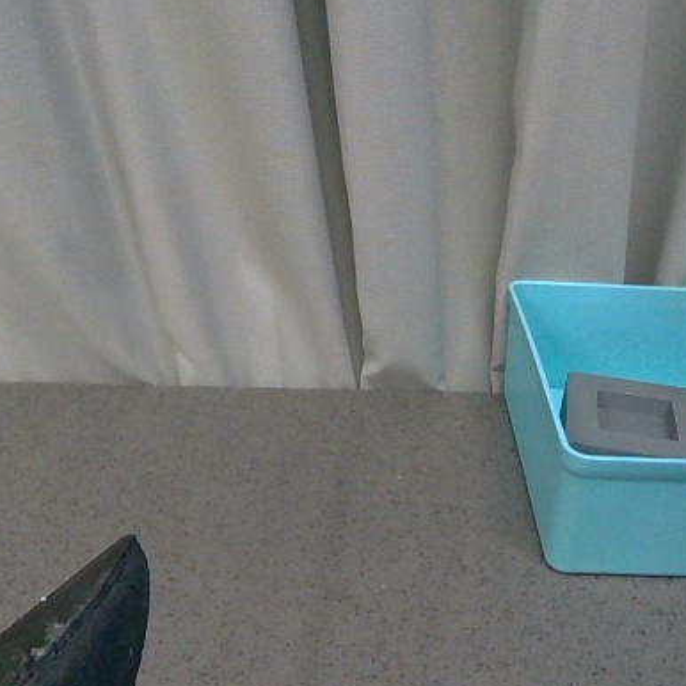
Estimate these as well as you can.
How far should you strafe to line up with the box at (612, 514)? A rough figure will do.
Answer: 0.14 metres to the right
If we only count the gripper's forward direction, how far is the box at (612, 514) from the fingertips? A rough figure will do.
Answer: Approx. 0.26 metres
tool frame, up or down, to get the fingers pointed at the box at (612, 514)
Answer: Down
